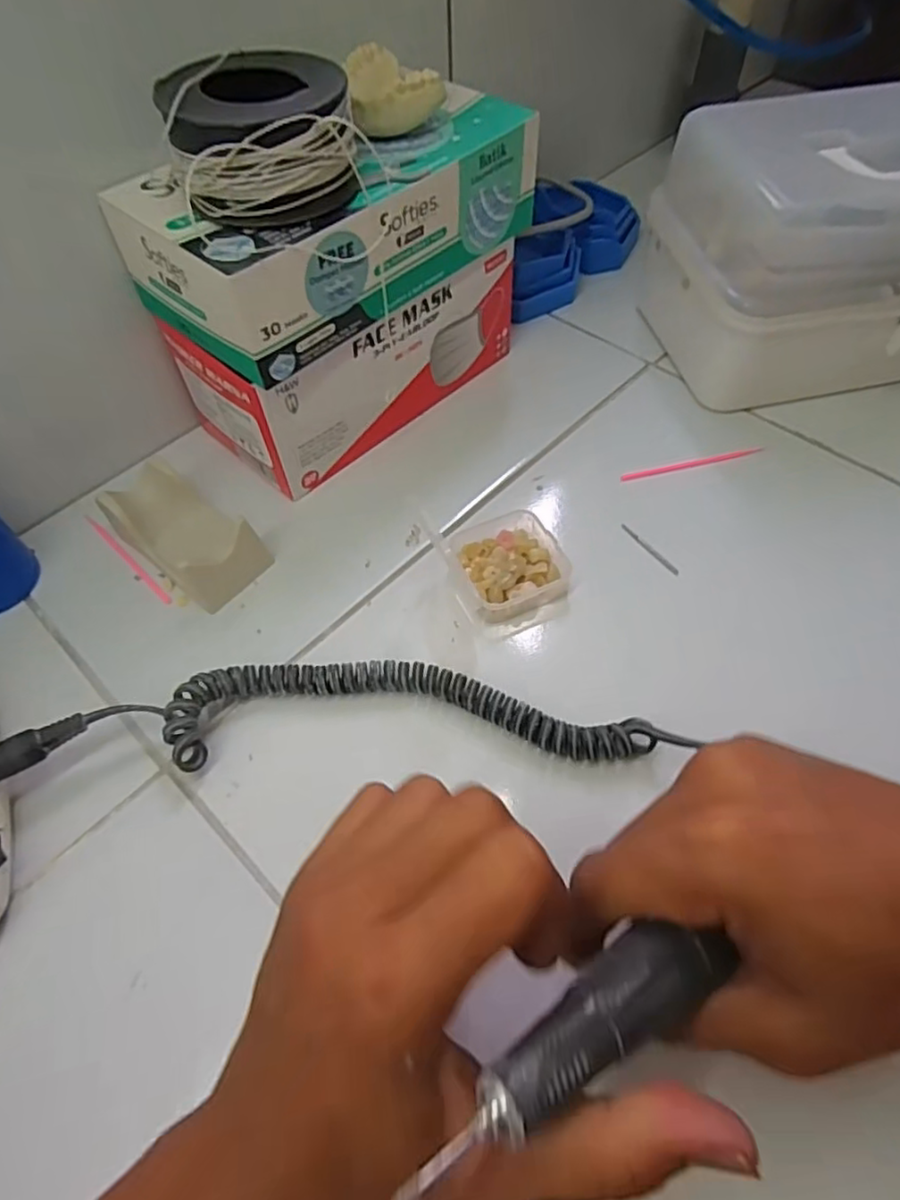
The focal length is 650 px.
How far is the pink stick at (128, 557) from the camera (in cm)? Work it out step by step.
Endpoints: (88, 517), (169, 604)
Actual size ≈ 6.9 cm
Size in pixels = √((169 − 88)² + (604 − 517)²) = 119 px
Distance = focal length × actual size / size in pixels = 650 × 6.9 / 119 = 37.7 cm
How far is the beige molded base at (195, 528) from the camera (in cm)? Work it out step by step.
Endpoints: (133, 477), (244, 590)
Actual size ≈ 9.0 cm
Size in pixels = √((244 − 133)² + (590 − 477)²) = 158 px
Distance = focal length × actual size / size in pixels = 650 × 9.0 / 158 = 37.0 cm
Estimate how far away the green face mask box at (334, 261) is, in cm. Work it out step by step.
Endpoints: (115, 245), (539, 123)
Actual size ≈ 24.1 cm
Size in pixels = √((539 − 115)² + (245 − 123)²) = 441 px
Distance = focal length × actual size / size in pixels = 650 × 24.1 / 441 = 35.5 cm
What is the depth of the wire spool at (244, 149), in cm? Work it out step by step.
Endpoints: (166, 139), (356, 139)
Actual size ≈ 8.6 cm
Size in pixels = 356 − 166 = 190 px
Distance = focal length × actual size / size in pixels = 650 × 8.6 / 190 = 29.4 cm
